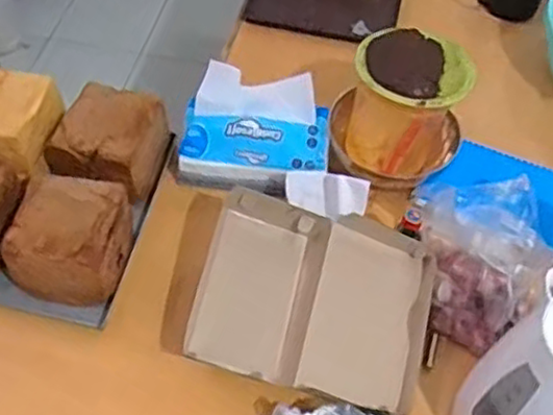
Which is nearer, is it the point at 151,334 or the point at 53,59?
the point at 151,334

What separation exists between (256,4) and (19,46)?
3.946 feet

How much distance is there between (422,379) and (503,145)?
36.0cm

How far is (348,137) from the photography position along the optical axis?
93.7cm

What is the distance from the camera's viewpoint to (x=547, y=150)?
0.989 m

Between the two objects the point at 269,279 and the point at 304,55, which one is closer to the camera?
the point at 269,279

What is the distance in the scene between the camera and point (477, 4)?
3.785 feet

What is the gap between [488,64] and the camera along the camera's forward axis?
3.451ft

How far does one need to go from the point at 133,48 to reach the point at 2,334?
4.733ft

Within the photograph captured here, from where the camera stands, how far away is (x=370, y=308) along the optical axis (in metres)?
0.811

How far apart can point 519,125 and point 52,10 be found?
164.3 cm

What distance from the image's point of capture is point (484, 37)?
1.093 meters

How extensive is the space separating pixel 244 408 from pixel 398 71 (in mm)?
417

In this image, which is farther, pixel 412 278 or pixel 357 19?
pixel 357 19

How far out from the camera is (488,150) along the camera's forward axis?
0.933m

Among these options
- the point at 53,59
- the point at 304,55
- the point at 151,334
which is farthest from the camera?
the point at 53,59

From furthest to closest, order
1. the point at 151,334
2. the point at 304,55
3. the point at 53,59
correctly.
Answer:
the point at 53,59 → the point at 304,55 → the point at 151,334

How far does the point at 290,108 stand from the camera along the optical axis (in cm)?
89.9

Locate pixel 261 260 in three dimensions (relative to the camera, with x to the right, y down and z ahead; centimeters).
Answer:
(-1.7, 6.2, 84.0)

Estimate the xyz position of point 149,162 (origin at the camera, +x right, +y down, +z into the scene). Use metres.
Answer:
(-0.161, -0.057, 0.899)

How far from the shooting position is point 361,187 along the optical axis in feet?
2.719

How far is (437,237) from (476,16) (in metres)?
0.457

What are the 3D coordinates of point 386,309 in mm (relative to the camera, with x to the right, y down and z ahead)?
(125, 115, 817)
